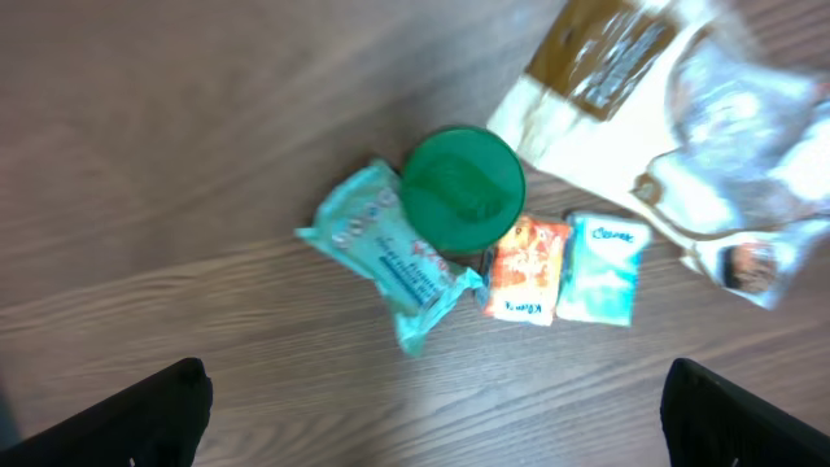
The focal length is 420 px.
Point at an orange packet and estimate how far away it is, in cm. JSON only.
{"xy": [523, 263], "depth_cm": 28.9}
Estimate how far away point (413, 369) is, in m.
0.350
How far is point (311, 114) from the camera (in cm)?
29.8
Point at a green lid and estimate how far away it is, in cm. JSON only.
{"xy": [462, 190], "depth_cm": 22.1}
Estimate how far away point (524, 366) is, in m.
0.344
